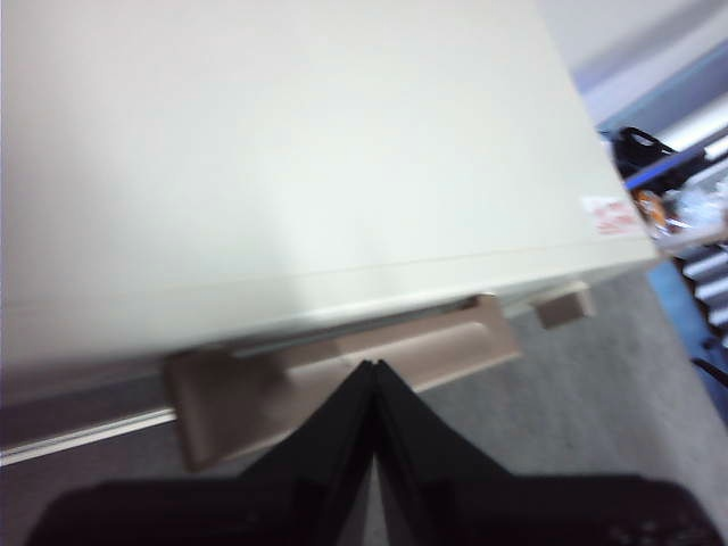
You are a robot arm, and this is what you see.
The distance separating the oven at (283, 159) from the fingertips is 77 millimetres.
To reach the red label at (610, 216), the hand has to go right.
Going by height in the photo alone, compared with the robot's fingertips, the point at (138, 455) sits lower.
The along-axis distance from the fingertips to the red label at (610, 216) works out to 163 millimetres.
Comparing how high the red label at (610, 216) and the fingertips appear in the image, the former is higher.
